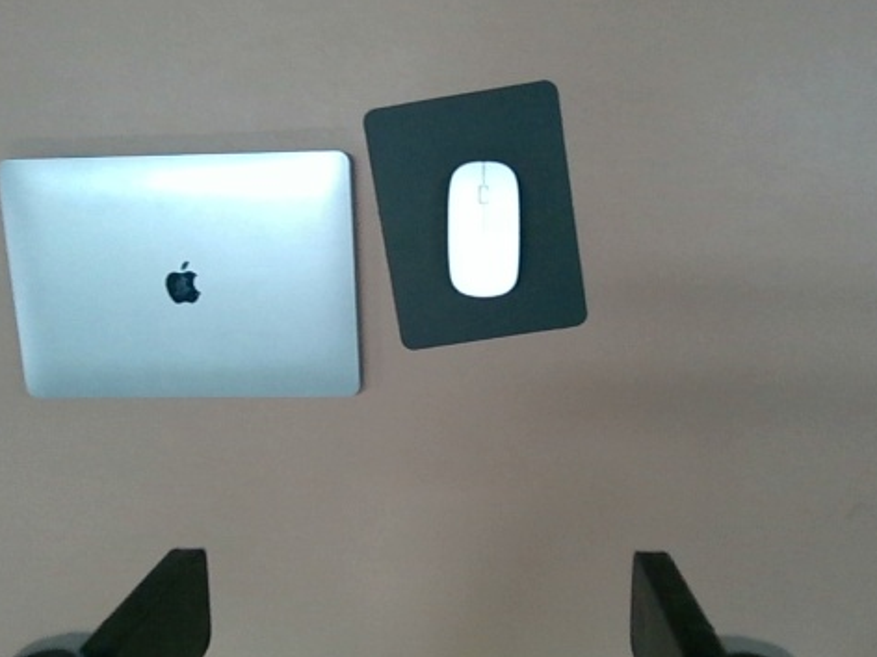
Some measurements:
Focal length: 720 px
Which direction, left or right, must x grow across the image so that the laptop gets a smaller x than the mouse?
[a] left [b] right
[b]
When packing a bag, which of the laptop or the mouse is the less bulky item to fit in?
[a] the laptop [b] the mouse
[b]
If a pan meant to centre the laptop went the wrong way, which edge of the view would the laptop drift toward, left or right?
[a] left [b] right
[a]
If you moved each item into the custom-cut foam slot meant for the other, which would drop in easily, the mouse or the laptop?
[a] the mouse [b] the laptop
[a]
